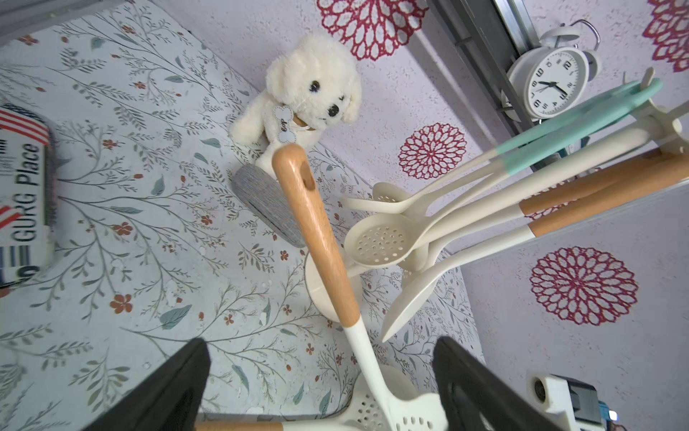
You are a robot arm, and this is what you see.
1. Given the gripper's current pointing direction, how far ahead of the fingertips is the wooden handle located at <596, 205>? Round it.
13 centimetres.
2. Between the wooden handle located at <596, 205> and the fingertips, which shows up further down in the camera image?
The fingertips.
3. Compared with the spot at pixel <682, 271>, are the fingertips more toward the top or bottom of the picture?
Bottom.
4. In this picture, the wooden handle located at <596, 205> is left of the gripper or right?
Right.
